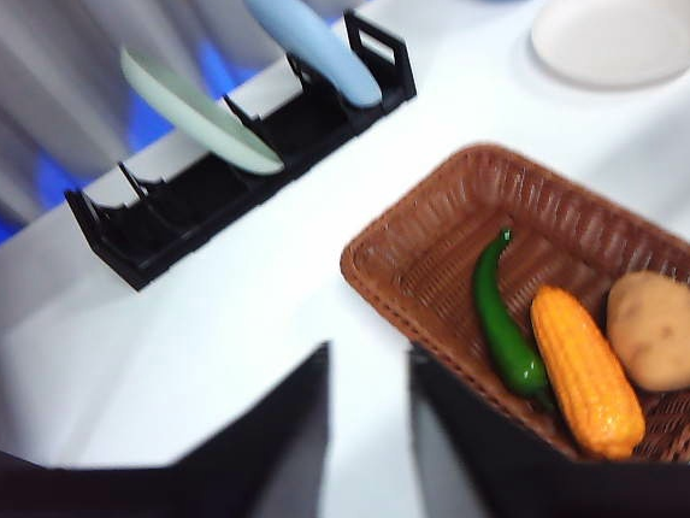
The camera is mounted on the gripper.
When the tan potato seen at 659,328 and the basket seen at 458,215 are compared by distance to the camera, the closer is the tan potato.
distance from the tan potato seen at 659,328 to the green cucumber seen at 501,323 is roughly eleven centimetres
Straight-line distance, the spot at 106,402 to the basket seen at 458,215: thirty-eight centimetres.
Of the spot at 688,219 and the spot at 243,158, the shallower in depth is the spot at 688,219.
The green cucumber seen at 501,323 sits forty-two centimetres from the camera.
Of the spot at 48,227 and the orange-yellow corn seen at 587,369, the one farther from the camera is the spot at 48,227.
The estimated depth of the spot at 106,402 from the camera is fifty-four centimetres.
